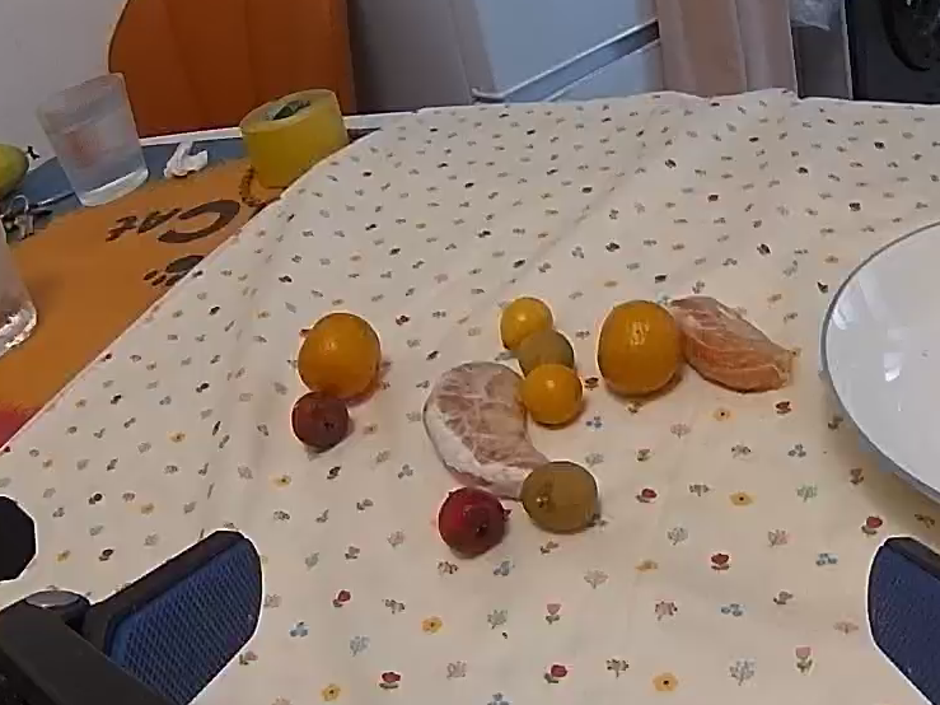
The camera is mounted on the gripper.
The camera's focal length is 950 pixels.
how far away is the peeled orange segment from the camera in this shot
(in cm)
39.7 centimeters
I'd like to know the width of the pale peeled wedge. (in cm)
4.2 centimeters
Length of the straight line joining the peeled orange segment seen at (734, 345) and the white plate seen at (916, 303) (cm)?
8.3 centimeters
